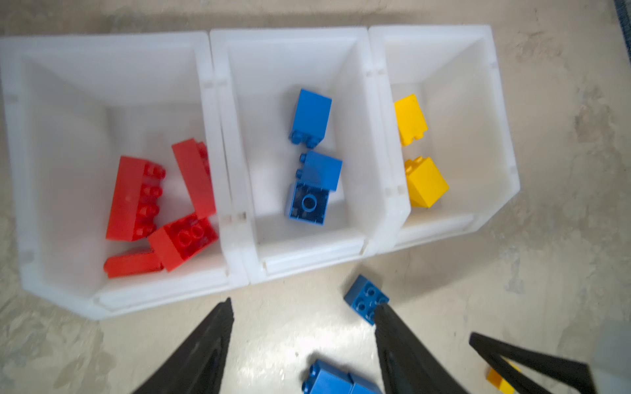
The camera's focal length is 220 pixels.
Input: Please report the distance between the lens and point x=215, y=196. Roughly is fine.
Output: 15cm
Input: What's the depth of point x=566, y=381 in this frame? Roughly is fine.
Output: 14cm
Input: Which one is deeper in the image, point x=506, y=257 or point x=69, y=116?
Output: Point x=506, y=257
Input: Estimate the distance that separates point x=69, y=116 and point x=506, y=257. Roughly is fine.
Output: 46cm
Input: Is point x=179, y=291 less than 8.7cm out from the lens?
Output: No
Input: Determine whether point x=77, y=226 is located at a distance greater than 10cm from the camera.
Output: Yes
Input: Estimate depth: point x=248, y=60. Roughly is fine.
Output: 18cm
